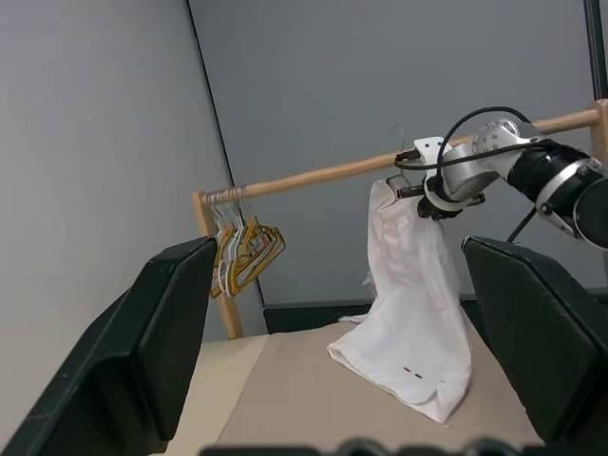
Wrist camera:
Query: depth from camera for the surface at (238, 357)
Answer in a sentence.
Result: Measured from the camera, the surface at (238, 357) is 0.721 m away.
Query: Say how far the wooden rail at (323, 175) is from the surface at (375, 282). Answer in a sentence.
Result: The distance of the wooden rail at (323, 175) from the surface at (375, 282) is about 0.225 m.
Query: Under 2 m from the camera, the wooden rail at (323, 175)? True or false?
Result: true
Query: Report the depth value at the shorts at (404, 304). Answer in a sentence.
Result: The shorts at (404, 304) is at a depth of 0.645 m.
